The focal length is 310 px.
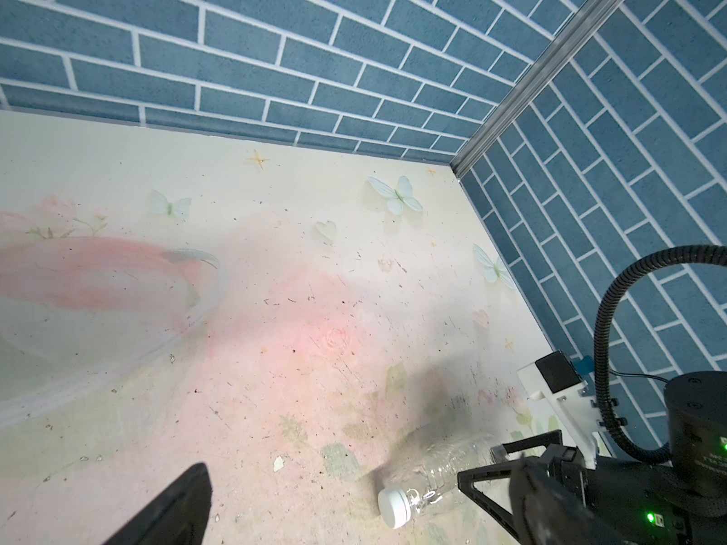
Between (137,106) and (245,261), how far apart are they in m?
0.234

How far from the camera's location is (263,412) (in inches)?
11.58

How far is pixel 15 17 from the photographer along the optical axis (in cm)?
29.6

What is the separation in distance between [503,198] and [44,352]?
78.2 cm

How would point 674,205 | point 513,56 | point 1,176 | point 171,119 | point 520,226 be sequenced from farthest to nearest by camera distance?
point 520,226
point 513,56
point 674,205
point 171,119
point 1,176

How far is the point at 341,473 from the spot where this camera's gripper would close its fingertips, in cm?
25.1

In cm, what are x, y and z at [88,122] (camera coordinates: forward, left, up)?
(35.8, 31.4, 15.9)

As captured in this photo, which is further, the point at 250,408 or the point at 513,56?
the point at 513,56

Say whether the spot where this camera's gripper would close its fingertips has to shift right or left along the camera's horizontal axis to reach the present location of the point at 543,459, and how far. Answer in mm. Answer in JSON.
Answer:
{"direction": "right", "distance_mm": 156}

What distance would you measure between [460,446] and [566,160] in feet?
1.775

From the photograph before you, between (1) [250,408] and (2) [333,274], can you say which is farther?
(2) [333,274]

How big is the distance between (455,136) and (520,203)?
0.659ft

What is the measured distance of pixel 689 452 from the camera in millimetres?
178

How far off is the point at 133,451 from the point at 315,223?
12.37 inches

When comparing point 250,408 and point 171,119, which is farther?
point 171,119

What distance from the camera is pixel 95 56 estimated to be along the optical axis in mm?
340

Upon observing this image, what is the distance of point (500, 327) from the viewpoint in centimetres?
54.2

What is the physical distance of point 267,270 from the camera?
0.374 metres

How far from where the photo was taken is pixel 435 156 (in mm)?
743

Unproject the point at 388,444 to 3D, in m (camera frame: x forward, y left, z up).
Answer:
(0.338, -0.029, -0.186)

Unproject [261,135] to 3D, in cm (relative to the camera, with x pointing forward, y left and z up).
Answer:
(50.3, 16.5, 20.2)

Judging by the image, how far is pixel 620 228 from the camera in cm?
55.1

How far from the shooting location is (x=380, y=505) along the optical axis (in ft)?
0.961

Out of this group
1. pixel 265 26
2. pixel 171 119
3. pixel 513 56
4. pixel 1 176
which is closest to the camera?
pixel 1 176

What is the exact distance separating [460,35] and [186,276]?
0.515 meters

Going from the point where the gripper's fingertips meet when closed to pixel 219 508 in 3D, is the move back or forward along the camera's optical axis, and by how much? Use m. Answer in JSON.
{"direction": "forward", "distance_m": 0.152}

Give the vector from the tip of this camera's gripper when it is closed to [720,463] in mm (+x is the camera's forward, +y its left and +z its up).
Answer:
(77, -202, -41)
